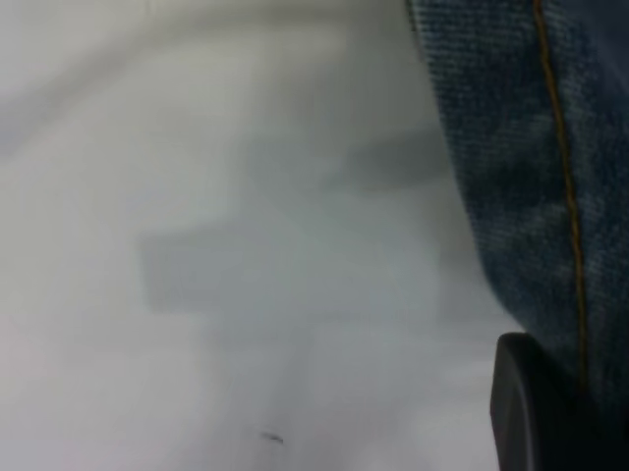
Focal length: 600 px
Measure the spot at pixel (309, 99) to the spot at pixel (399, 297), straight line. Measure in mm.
59 mm.
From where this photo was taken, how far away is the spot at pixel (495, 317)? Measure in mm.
167 mm.
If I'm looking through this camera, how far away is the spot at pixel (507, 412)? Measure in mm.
116 mm.
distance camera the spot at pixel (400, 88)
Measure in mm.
141 mm.
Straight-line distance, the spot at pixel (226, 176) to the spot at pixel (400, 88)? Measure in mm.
47 mm.
